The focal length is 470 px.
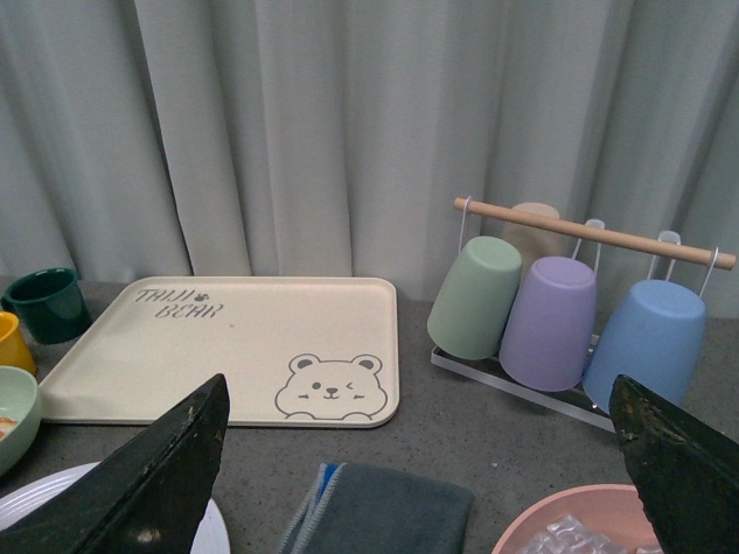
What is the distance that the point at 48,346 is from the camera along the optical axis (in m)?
0.564

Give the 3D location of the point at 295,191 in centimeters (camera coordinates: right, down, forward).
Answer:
(-9.2, -10.7, 58.4)

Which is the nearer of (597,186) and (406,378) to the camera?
(406,378)

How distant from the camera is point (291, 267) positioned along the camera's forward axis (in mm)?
661

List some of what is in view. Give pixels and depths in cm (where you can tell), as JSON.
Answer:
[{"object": "pink bowl", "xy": [599, 507]}, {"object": "cup rack", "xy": [593, 233], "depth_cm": 43.7}]

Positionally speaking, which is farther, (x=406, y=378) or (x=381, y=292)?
(x=381, y=292)

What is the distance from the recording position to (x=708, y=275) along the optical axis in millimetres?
389

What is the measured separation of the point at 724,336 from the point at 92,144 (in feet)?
2.686

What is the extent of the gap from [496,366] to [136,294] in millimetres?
495

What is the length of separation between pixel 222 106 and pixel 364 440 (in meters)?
0.409

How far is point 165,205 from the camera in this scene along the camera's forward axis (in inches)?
24.23

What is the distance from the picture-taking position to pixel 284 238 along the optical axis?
629 millimetres

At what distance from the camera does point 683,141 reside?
0.509 metres

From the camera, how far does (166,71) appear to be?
1.656 feet

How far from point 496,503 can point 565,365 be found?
0.130 m

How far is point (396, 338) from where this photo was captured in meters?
0.554

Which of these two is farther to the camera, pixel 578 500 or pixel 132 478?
pixel 578 500

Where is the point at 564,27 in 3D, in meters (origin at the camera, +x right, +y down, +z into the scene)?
(0.202, -0.259, 0.479)
